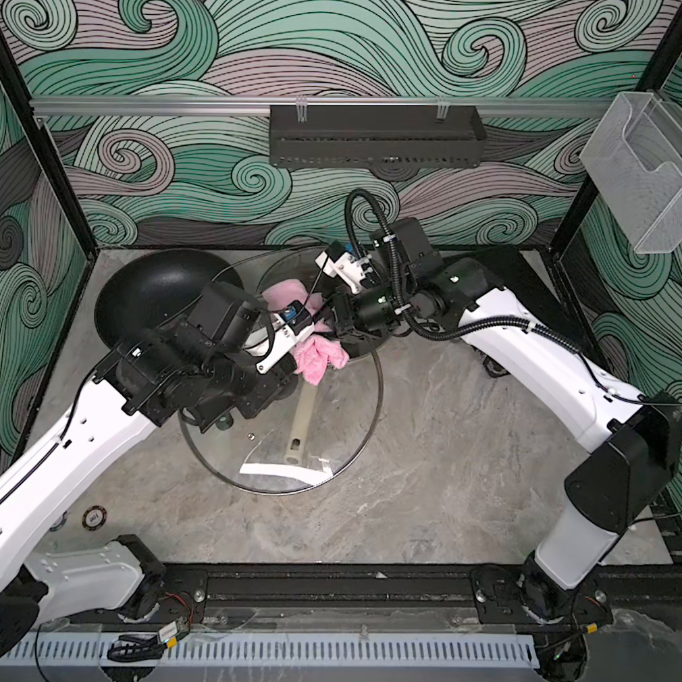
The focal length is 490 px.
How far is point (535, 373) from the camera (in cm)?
50.0
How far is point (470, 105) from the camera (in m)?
0.957
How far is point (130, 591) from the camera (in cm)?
62.2
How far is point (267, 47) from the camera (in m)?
0.904
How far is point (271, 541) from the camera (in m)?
0.803
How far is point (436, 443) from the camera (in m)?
0.914
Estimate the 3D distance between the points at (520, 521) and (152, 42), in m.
1.068
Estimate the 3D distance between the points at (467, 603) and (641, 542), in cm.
31.0
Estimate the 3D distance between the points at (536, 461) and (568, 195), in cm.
63.2
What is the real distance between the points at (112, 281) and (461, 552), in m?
0.846
